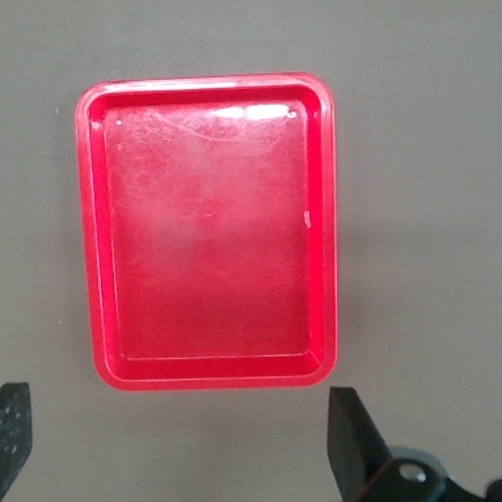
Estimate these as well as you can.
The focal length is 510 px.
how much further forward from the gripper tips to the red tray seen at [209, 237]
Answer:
40.3 cm
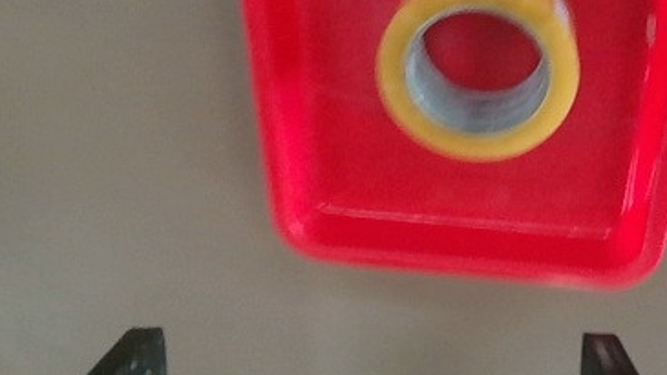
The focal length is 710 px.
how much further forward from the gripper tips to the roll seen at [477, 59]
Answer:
29.2 cm
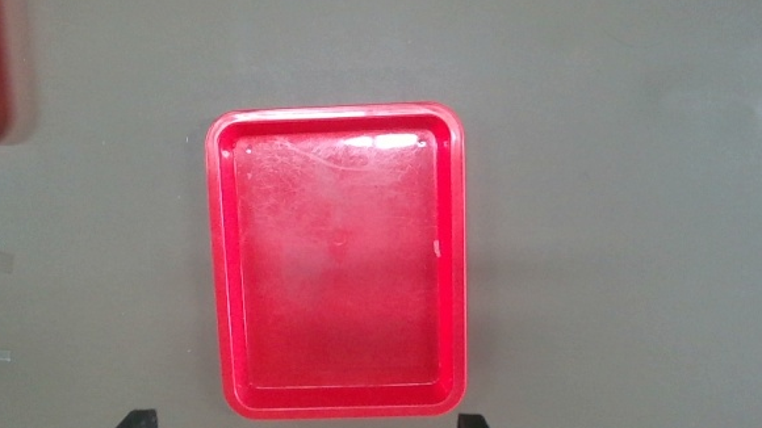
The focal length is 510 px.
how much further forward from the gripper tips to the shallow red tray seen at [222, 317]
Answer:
38.4 cm
